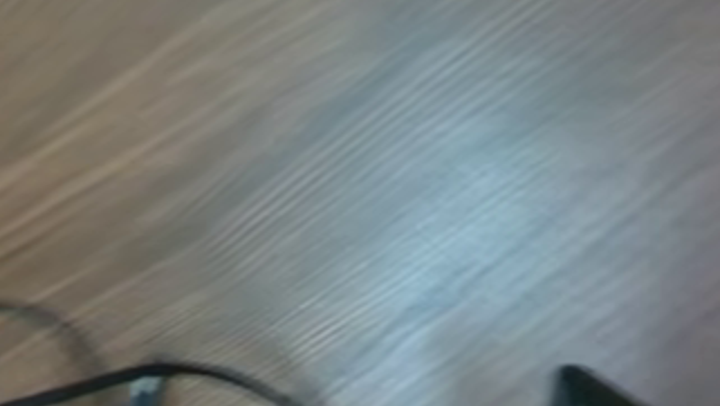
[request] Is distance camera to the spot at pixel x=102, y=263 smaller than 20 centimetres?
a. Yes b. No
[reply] b
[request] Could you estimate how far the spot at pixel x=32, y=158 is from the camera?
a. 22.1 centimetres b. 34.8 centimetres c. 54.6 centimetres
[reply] b
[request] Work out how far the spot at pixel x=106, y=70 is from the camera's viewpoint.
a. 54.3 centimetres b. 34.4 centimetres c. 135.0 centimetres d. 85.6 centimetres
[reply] b
